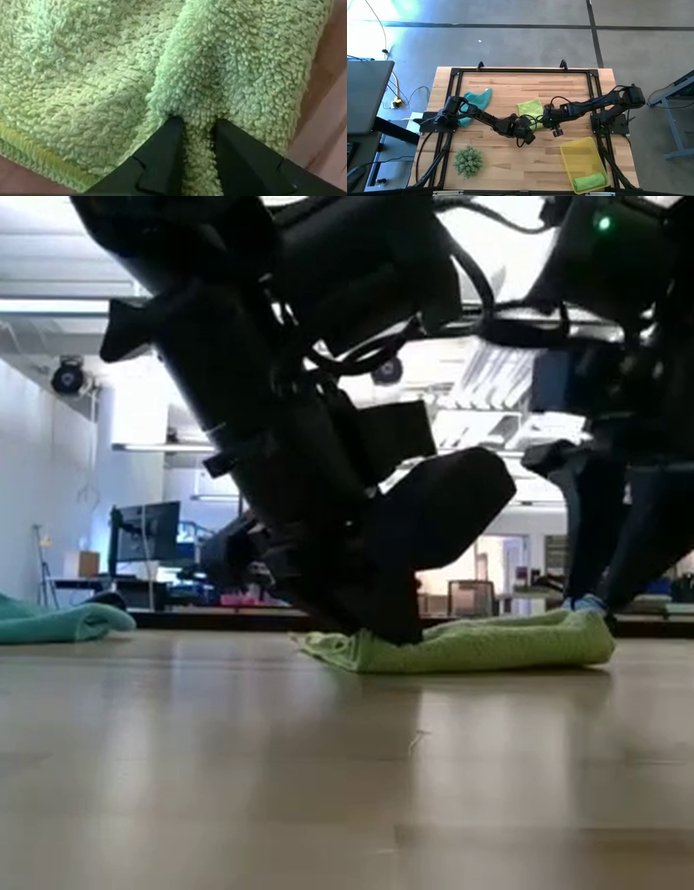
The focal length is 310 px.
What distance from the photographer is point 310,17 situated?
0.104 m

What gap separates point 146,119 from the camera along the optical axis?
0.103 metres

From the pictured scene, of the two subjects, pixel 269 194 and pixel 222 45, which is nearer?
pixel 269 194

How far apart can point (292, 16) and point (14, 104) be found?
0.099 metres

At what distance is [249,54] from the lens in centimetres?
10.0

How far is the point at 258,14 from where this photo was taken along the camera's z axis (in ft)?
0.342

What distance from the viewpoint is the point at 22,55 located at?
0.349 feet

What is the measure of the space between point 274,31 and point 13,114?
0.092 meters

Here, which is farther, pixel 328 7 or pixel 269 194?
pixel 328 7

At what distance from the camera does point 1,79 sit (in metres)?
0.105

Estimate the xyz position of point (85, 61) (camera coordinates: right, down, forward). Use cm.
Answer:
(-3.1, -1.3, 10.7)

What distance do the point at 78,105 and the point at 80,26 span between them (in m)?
0.028

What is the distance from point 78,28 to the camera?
107mm

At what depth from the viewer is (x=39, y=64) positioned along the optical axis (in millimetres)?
106

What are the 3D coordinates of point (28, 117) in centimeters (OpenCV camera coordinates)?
(-4.8, 0.6, 10.1)

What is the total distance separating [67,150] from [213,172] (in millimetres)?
47

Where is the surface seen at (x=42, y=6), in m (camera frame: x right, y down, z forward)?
(-0.047, -0.033, 0.108)

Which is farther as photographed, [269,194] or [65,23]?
[65,23]

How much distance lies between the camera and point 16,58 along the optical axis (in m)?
0.107

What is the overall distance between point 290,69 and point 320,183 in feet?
0.147
